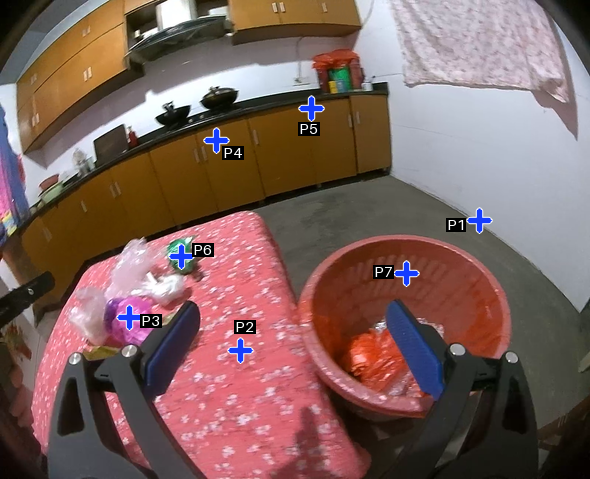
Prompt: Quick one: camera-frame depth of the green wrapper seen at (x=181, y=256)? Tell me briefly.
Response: I'd estimate 0.33 m.

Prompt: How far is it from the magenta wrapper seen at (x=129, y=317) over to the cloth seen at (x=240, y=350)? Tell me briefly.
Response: Looks like 0.14 m.

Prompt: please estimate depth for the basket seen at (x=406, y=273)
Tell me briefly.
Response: The depth is 0.36 m.

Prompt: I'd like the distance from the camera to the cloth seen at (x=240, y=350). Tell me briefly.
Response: Roughly 0.22 m from the viewpoint.

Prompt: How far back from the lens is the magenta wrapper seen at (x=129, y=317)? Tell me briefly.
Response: Looks like 0.21 m.

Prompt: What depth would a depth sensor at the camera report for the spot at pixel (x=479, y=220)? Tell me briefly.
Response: 1.06 m from the camera.

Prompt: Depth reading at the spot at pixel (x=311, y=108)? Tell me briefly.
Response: The depth is 1.44 m.

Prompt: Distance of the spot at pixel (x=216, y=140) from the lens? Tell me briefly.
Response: It's about 1.40 m away.

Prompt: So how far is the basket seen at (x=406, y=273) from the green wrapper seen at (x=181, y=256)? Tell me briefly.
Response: It's about 0.38 m.

